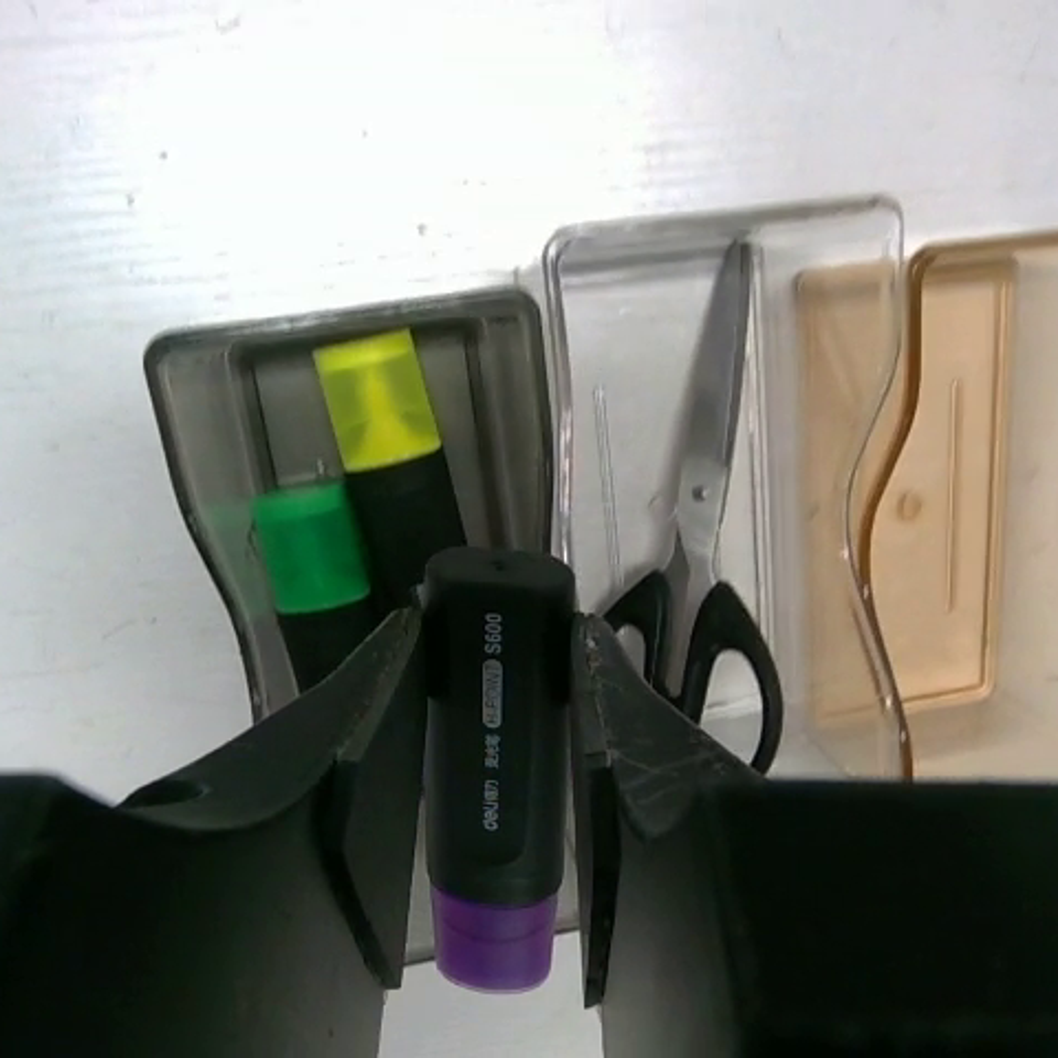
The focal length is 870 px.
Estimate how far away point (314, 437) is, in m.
0.240
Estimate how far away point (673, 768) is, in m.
0.081
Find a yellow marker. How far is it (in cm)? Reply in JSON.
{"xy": [380, 411], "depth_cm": 22.5}
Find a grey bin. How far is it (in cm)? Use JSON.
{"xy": [197, 461], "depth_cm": 21.9}
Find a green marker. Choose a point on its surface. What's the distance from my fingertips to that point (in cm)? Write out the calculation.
Where the fingertips would meet: pixel (501, 635), depth ≈ 14.9 cm
Green marker: pixel (311, 552), depth ≈ 23.1 cm
Ahead = object depth − fingertip depth = 23.1 − 14.9 = 8.2 cm
Right of the fingertips ≈ -5.3 cm
Down from the fingertips ≈ -1.3 cm
Distance = √(ahead² + right² + down²) = √(8.2² + (-5.3)² + (-1.3)²) = 9.8 cm
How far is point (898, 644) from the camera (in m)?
0.291
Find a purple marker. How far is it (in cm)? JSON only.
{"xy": [494, 750], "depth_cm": 14.1}
